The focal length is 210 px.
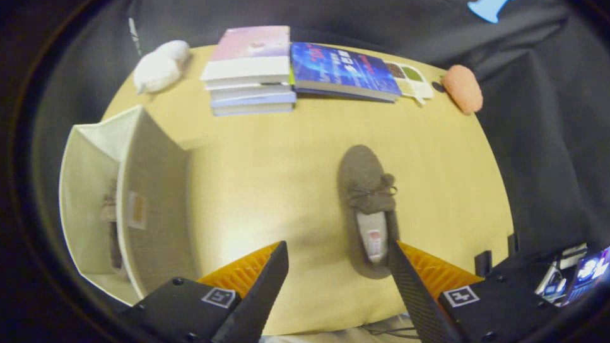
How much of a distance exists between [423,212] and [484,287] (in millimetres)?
349

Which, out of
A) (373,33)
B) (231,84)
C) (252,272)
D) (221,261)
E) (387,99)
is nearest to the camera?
(252,272)

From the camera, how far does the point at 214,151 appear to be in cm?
35.2

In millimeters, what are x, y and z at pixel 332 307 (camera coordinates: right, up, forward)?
(31, -260, 272)

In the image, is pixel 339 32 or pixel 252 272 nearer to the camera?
pixel 252 272

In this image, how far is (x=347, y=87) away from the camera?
39.0cm

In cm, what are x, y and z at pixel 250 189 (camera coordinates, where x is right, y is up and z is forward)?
(-9.0, -3.3, 33.2)

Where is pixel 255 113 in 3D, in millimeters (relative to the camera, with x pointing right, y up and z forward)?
(-103, 130, 391)

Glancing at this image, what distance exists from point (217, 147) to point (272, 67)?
19.1 centimetres

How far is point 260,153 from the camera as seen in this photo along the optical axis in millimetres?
359

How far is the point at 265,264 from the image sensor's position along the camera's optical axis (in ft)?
0.37

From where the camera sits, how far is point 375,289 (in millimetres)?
291

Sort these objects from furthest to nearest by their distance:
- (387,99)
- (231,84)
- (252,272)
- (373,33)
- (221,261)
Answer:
(373,33) → (387,99) → (231,84) → (221,261) → (252,272)

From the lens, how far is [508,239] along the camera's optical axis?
0.34 meters

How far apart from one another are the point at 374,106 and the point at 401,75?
20.3 cm

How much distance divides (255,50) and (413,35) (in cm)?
63.6

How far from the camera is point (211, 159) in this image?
13.55 inches

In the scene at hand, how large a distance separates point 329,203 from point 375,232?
10.3 centimetres

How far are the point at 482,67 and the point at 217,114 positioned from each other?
1.16 meters

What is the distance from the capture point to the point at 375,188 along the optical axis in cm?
27.6

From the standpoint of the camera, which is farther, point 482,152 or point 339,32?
point 339,32

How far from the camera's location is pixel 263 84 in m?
0.34

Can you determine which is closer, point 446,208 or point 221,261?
point 221,261
